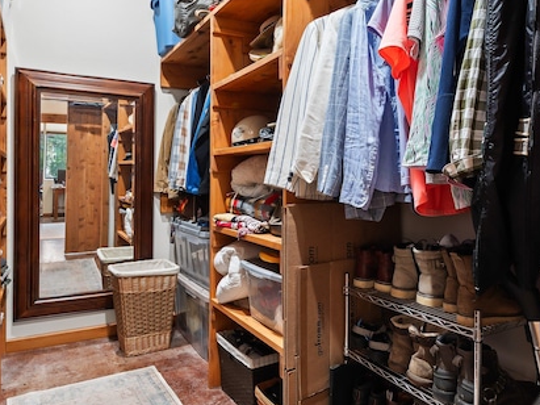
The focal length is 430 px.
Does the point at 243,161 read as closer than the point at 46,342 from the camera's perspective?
Yes

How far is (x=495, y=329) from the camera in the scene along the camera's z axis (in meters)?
1.15

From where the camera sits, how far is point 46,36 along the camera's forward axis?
105 inches

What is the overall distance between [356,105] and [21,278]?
2414mm

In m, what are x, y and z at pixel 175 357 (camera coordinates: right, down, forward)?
(-0.57, 0.92, 2.58)

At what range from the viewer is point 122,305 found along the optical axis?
253 centimetres

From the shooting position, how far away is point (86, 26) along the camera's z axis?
2.78 metres

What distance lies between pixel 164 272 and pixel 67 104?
1286mm

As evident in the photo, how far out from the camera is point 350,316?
160cm

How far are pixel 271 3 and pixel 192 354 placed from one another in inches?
80.1

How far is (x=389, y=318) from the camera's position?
5.70ft

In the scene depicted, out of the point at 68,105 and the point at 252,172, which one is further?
the point at 68,105

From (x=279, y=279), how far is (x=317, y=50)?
0.91m

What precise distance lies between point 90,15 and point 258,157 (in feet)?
5.43

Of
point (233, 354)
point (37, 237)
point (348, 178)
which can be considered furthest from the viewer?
point (37, 237)

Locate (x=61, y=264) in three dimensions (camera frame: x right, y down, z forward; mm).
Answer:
(-1383, 410, 2828)

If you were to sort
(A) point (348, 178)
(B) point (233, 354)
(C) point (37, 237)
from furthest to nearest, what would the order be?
1. (C) point (37, 237)
2. (B) point (233, 354)
3. (A) point (348, 178)

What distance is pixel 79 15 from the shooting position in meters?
2.76

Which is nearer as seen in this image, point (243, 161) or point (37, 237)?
point (243, 161)

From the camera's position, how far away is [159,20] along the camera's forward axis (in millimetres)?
2815

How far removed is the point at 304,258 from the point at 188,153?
127cm

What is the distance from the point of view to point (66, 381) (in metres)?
2.26

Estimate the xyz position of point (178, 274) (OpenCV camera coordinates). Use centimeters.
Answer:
(-60, 46, 279)
